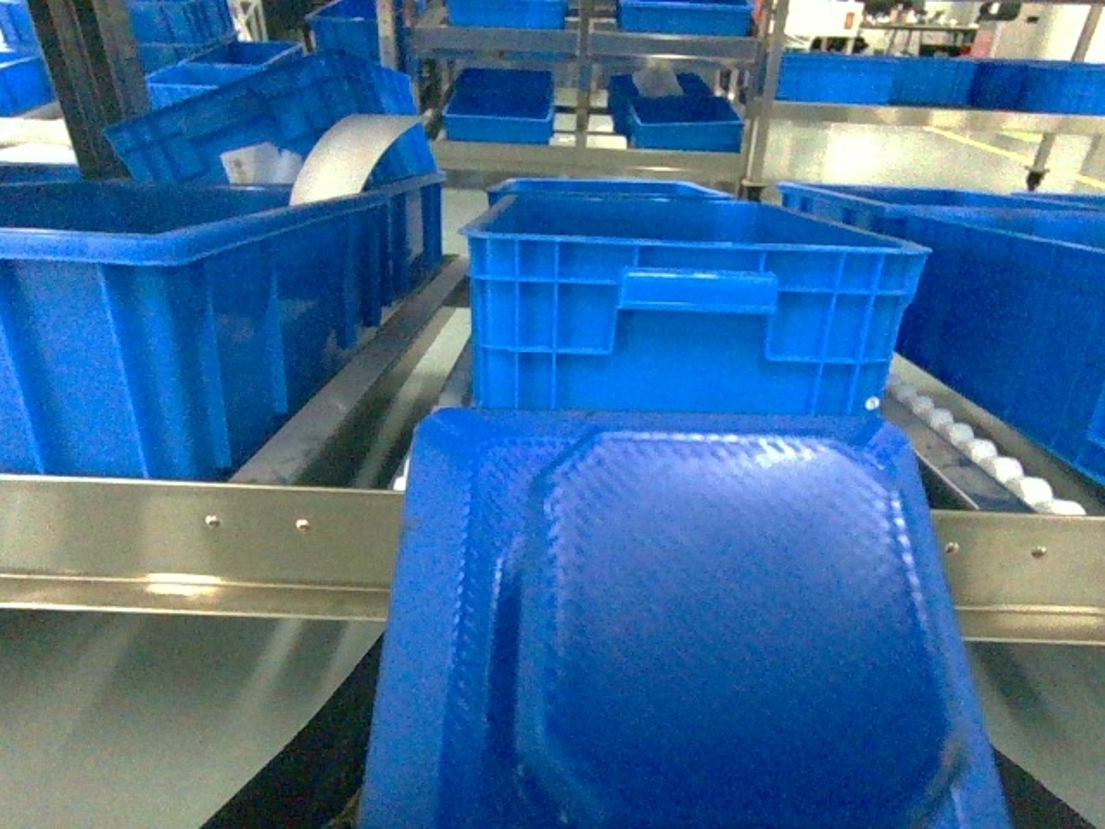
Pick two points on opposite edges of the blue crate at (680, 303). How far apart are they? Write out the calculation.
Actual size ≈ 29.7 cm
Edges: (472, 300), (904, 308)
Size in the image = √((904 - 472)² + (308 - 300)²) = 432 px
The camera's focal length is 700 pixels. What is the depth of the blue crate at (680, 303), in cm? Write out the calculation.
Depth = focal length × actual size / size in the image = 700 × 29.7 / 432 = 48.1 cm
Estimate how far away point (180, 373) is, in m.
0.42
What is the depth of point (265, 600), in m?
0.46
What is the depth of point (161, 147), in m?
0.84
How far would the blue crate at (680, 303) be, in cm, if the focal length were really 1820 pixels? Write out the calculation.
Depth = focal length × actual size / size in the image = 1820 × 29.7 / 432 = 125.1 cm
